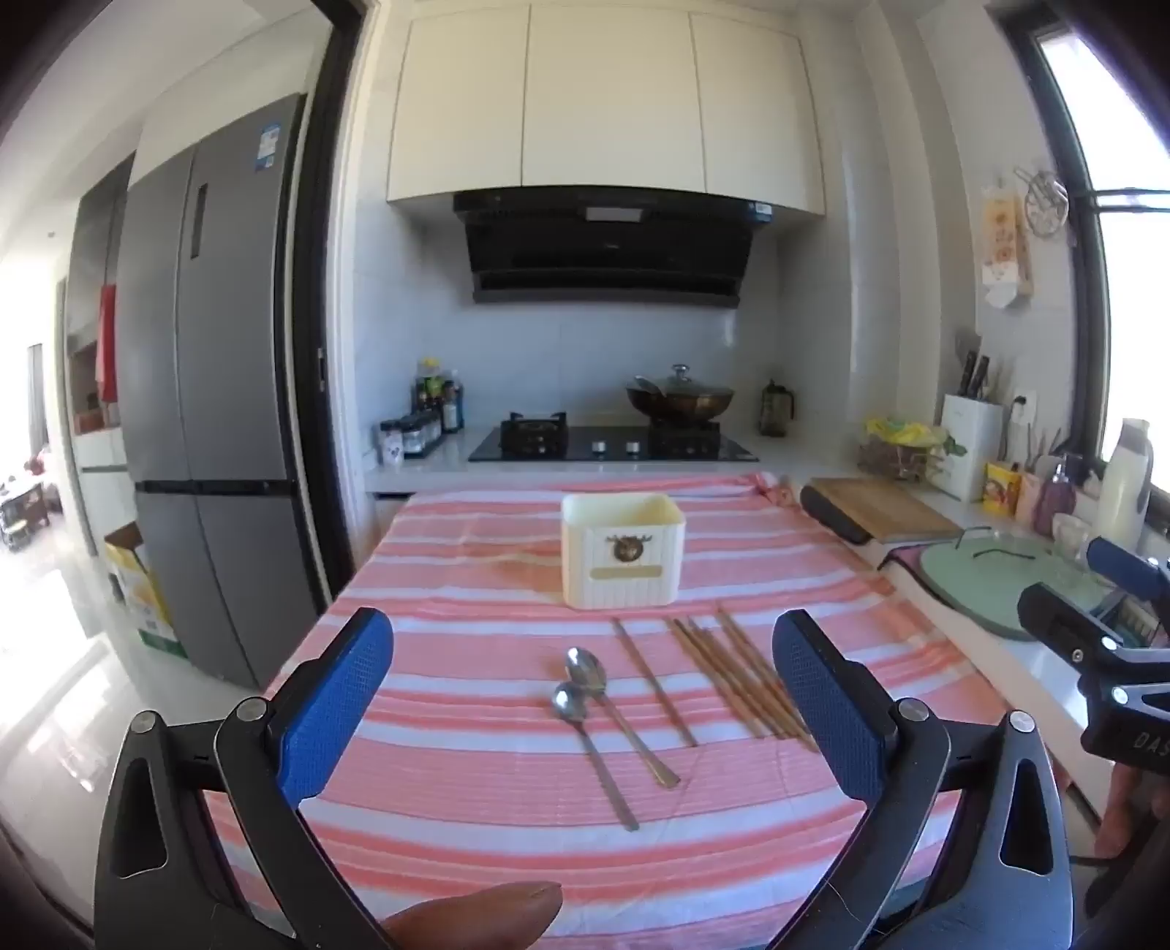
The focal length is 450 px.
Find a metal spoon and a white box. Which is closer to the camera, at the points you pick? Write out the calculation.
Metal spoon: pixel (586, 671), depth ≈ 45.5 cm
White box: pixel (619, 539), depth ≈ 56.6 cm
Depths: 45.5 < 56.6
Answer: metal spoon
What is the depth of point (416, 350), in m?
1.38
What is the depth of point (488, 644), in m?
0.52
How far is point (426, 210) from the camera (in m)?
1.14
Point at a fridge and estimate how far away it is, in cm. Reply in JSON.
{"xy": [209, 430], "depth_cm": 91.2}
